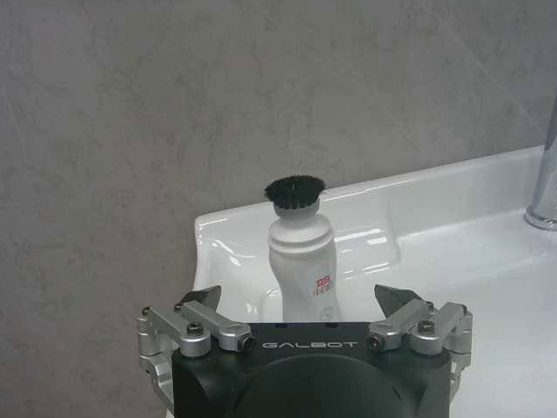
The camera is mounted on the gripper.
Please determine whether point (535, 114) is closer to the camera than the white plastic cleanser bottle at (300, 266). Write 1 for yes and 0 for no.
0
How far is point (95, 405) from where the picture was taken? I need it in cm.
It's 47.0 cm away.
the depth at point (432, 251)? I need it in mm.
Depth: 371 mm.
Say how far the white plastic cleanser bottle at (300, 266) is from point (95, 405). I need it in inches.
My estimate is 17.8 in.
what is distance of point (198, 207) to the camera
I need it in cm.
39.1 cm.
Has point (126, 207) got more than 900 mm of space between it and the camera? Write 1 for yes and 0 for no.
0
